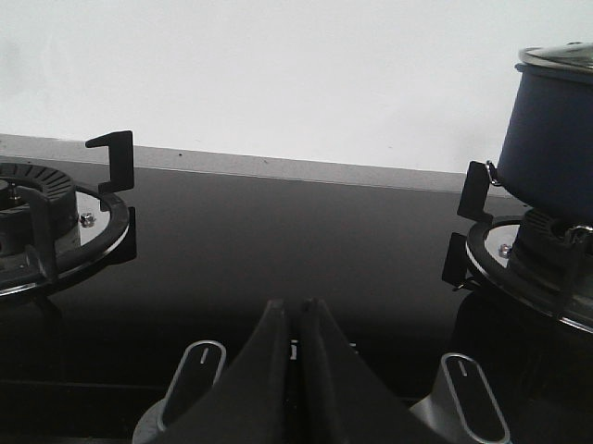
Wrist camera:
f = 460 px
Find the depth of the plain white wall at 278,75. Measure in mm. Leave out the unit. 531
What margin of depth does the spot at 151,15 have over the spot at 556,359? Measure in mm. Leave out the unit. 243
Determine the distance from the plain white wall at 278,75 to the spot at 151,15. Measure in mm. Leave out the unit. 150
